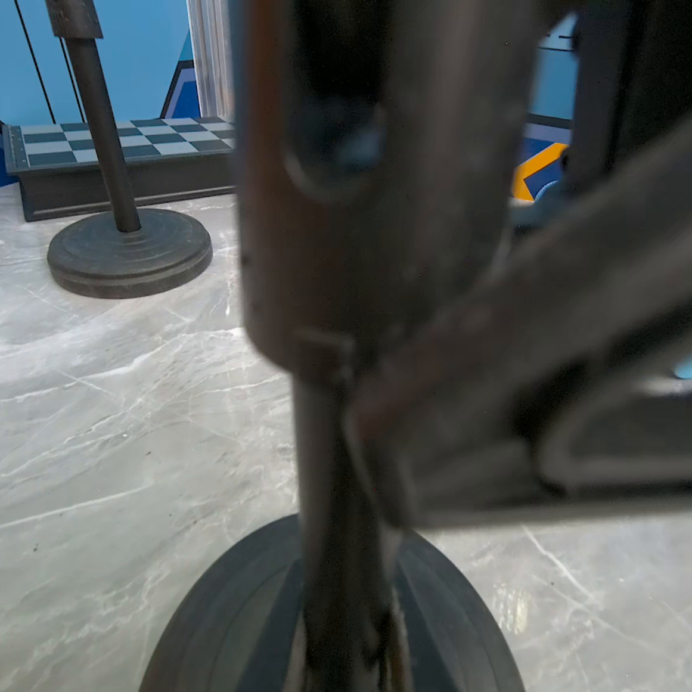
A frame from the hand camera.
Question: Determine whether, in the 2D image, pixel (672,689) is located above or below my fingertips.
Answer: below

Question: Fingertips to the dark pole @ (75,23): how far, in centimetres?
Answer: 30.1 cm

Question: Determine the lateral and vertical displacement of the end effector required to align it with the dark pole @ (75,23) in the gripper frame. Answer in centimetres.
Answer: left by 15.3 cm, up by 14.1 cm

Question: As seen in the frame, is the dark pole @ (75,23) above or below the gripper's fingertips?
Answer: above

